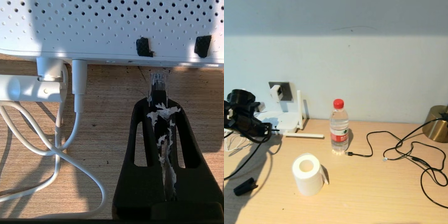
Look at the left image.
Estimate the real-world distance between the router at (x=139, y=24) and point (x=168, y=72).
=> 46 mm.
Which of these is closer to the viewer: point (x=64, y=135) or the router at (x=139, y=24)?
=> The router at (x=139, y=24).
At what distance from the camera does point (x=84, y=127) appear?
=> 140 mm.
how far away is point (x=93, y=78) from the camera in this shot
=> 136 mm.
